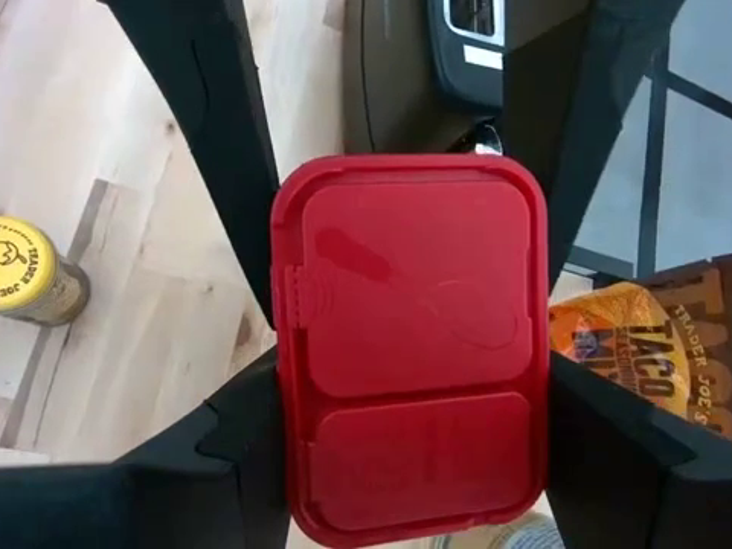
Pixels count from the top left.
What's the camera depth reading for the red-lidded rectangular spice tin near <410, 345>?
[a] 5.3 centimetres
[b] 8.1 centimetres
b
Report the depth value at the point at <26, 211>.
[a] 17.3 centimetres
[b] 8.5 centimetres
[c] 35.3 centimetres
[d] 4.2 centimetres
c
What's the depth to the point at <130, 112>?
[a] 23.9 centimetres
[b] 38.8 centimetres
b
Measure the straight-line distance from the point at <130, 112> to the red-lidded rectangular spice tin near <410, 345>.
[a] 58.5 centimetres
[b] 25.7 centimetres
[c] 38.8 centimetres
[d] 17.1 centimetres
c
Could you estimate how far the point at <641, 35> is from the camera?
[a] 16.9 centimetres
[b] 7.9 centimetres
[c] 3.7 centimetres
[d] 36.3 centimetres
b
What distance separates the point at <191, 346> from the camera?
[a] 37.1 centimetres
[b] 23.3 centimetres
a
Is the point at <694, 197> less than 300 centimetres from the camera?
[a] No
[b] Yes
b
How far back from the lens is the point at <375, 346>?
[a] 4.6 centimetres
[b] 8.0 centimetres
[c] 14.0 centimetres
b
